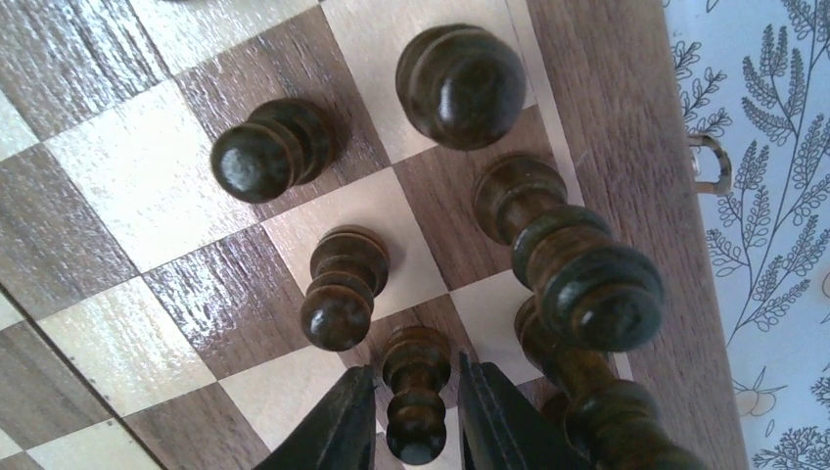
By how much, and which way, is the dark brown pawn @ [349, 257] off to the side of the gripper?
The arm's lateral step to align the jaws with the dark brown pawn @ [349, 257] is 14 mm to the left.
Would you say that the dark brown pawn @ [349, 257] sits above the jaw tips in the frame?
Yes.
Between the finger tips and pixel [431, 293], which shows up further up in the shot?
In the shot, pixel [431, 293] appears further up.
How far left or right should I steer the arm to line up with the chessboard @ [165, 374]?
In the left-right direction, the chessboard is displaced from the claw by 62 mm to the left.
